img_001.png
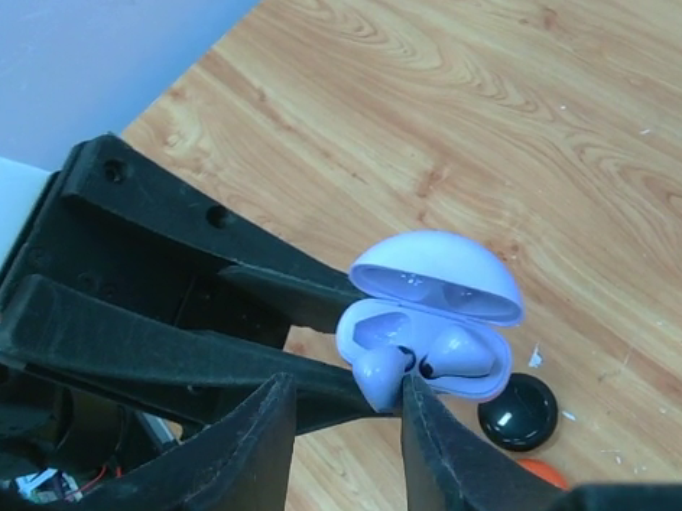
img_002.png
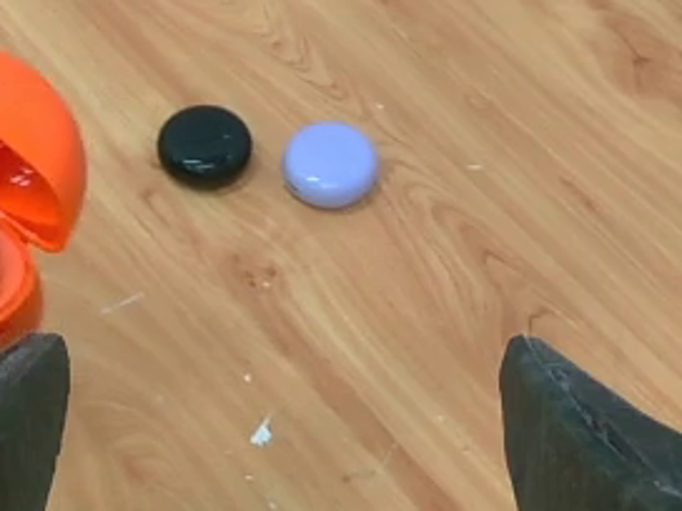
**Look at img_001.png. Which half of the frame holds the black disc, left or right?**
Right

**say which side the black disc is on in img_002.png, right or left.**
Left

